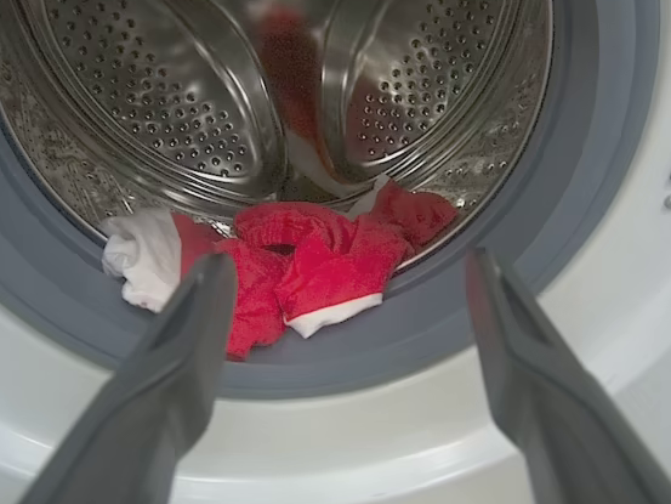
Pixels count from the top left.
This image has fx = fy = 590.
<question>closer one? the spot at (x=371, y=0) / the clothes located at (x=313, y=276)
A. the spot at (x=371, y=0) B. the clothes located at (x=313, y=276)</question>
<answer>B.</answer>
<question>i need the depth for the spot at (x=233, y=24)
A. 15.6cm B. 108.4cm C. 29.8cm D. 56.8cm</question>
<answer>D.</answer>
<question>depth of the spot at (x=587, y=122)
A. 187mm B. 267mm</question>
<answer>B.</answer>
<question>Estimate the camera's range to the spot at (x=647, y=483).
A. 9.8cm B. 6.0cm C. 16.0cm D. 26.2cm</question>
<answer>B.</answer>
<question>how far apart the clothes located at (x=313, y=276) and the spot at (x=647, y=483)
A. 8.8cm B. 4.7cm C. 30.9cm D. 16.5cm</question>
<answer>C.</answer>
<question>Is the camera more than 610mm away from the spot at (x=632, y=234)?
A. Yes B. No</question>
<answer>B.</answer>
